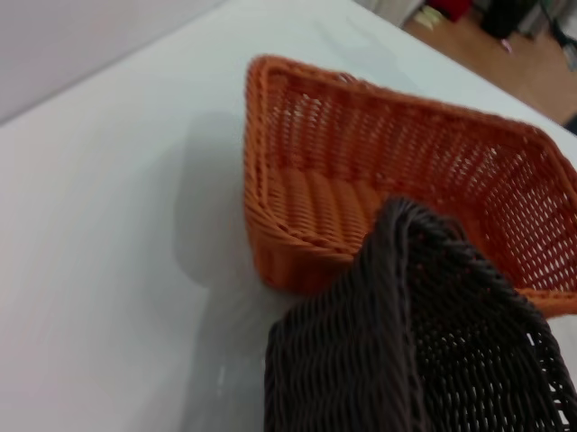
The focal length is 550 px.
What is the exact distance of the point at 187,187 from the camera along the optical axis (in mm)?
482

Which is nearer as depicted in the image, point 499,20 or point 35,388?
point 35,388

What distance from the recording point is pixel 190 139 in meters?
0.52

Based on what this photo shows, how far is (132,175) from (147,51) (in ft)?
0.60

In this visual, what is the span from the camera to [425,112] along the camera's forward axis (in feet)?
1.75

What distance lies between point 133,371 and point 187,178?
0.19 m

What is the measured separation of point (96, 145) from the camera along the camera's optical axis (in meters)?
0.48

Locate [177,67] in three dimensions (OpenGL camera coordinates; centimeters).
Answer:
(-11.2, 16.2, -58.7)

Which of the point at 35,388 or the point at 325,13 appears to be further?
the point at 325,13

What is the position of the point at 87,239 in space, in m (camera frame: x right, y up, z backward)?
(-0.147, -0.016, -0.415)

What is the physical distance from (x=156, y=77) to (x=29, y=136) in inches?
6.05

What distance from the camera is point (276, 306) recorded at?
429 mm

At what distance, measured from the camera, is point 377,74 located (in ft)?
2.40

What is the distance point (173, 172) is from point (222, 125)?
9.0cm

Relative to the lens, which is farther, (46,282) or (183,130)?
(183,130)

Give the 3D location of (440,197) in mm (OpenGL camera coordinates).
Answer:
(169, 22, -591)

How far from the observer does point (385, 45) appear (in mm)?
787

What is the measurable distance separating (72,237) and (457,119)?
370mm

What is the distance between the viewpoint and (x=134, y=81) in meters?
0.55

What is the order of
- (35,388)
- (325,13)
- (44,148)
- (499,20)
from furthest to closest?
(499,20) → (325,13) → (44,148) → (35,388)

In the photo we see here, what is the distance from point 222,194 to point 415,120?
20.3 cm

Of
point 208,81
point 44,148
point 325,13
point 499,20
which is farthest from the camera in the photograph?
point 499,20

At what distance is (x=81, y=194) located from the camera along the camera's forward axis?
1.441ft
